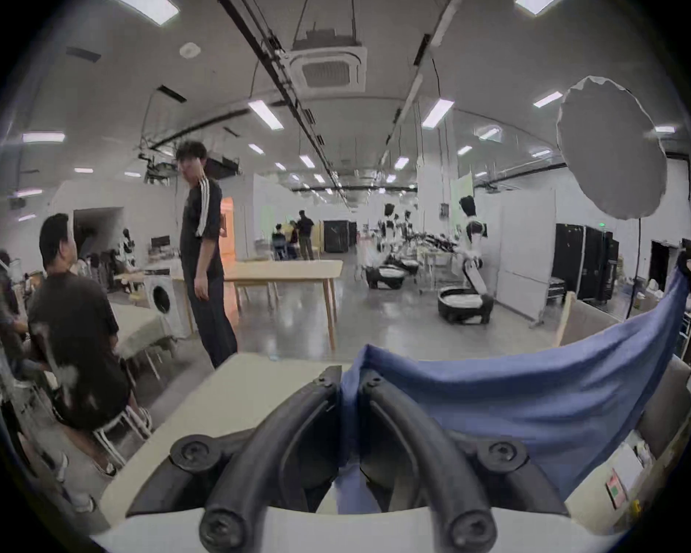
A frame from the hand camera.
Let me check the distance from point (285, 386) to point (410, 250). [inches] approx 174.4 in
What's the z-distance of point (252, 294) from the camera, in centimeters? About 358.3 cm.
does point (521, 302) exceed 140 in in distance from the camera no
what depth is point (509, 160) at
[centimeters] Roughly 598.3 cm from the viewpoint.
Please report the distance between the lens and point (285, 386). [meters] That's 0.828 m.
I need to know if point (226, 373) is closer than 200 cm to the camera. yes
